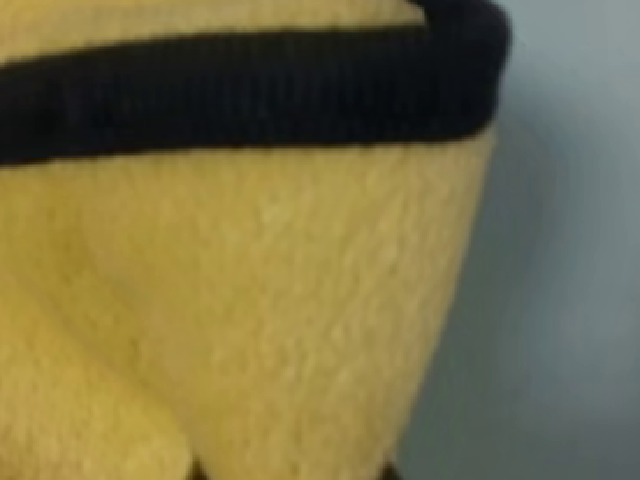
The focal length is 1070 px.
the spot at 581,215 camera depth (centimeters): 21
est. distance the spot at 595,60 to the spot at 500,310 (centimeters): 5
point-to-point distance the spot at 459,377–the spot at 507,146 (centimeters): 5
